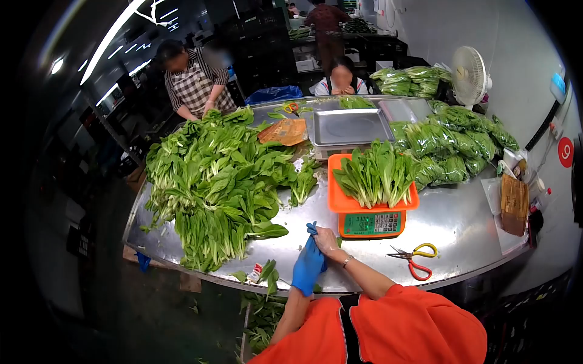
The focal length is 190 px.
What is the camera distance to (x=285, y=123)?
3.294 feet

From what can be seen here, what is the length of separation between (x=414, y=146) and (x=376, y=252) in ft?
1.444

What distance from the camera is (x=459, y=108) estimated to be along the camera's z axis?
0.636 meters

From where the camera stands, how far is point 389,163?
0.495 m

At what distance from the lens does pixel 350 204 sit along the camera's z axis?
0.557 m

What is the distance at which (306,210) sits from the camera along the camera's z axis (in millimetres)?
710

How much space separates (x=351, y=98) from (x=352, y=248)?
2.717 feet

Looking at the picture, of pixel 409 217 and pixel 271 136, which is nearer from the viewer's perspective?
pixel 409 217

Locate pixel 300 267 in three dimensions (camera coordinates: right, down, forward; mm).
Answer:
(-5, 216, 439)

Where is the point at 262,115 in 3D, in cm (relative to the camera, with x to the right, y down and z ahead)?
(-24.7, -41.9, 110.9)

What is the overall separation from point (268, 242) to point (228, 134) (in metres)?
0.507

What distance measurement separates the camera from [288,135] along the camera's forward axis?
930 millimetres

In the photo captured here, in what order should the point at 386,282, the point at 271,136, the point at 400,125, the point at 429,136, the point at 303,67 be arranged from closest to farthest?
the point at 386,282 → the point at 429,136 → the point at 400,125 → the point at 271,136 → the point at 303,67

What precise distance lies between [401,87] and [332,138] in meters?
0.771

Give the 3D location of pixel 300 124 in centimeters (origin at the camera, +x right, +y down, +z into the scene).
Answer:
(-1.1, -30.4, 96.5)

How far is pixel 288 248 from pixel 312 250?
127 mm

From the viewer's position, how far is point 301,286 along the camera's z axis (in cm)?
39.7

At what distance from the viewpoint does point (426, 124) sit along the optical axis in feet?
2.160

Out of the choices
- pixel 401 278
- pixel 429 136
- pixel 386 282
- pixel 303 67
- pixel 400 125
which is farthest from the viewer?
pixel 303 67

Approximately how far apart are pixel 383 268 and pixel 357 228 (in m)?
0.171

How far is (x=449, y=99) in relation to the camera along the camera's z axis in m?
0.858

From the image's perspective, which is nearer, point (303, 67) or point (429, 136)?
point (429, 136)

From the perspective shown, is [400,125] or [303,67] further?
[303,67]
